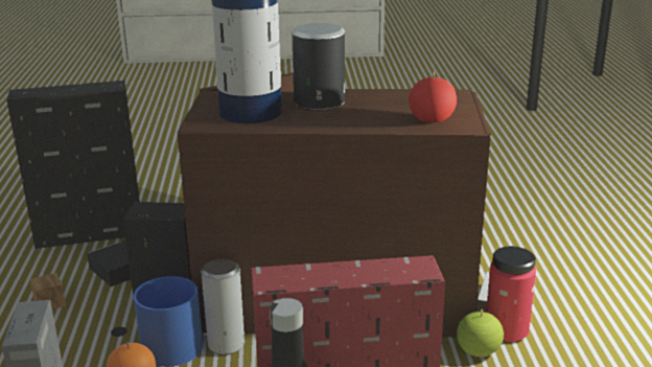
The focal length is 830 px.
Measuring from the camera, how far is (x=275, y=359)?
0.778 metres

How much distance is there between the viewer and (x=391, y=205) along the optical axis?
1147mm

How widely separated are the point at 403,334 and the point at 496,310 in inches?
15.17

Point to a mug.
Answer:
(172, 325)

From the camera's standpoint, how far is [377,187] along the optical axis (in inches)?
44.77

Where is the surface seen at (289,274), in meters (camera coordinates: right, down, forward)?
(-0.037, 0.093, 0.851)

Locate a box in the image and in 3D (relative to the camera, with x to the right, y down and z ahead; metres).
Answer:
(74, 160), at (-0.434, -0.040, 1.448)

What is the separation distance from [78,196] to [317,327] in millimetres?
776

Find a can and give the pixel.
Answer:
(223, 305)

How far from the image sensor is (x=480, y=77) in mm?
2381

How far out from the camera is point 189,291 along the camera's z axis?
1.212 m

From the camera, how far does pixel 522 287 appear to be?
117.5 cm

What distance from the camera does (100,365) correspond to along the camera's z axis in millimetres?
1182

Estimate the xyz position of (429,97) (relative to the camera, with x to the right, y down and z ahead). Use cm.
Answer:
(13.7, -11.3, 110.7)

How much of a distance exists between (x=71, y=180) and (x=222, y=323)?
1.512ft

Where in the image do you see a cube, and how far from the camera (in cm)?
[48, 290], 129.8 cm

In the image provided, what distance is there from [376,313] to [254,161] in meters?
0.362

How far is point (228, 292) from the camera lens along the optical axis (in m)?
1.155
